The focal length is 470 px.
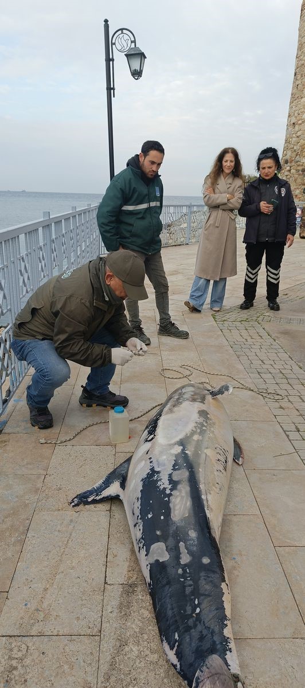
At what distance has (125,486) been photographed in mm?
2719

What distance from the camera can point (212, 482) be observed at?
2.52m

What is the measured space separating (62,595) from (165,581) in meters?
0.54

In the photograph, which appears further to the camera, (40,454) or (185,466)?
(40,454)

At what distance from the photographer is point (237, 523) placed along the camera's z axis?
2688 mm

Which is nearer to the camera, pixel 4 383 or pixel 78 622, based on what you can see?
pixel 78 622

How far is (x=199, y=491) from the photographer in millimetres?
2365

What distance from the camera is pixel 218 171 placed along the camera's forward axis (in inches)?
258

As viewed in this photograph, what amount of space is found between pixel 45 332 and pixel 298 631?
2493mm

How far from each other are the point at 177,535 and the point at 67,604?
598mm

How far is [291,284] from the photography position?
9531 millimetres

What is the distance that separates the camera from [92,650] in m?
1.93

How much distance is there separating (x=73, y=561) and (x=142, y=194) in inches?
155

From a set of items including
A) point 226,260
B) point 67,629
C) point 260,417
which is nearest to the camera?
point 67,629

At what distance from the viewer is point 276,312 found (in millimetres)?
7371

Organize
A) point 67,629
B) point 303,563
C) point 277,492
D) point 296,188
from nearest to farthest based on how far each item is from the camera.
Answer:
point 67,629, point 303,563, point 277,492, point 296,188

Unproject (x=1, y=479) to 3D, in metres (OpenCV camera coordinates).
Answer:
(-0.97, 0.87, 3.03)

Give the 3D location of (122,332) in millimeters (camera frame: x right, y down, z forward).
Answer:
(-247, -98, 3939)

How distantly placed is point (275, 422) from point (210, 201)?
3.80 m

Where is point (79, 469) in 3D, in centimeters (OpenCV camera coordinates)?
(-49, 85, 316)

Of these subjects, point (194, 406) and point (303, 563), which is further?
point (194, 406)

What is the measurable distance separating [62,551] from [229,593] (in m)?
0.92

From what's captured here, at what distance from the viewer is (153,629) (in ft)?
6.63
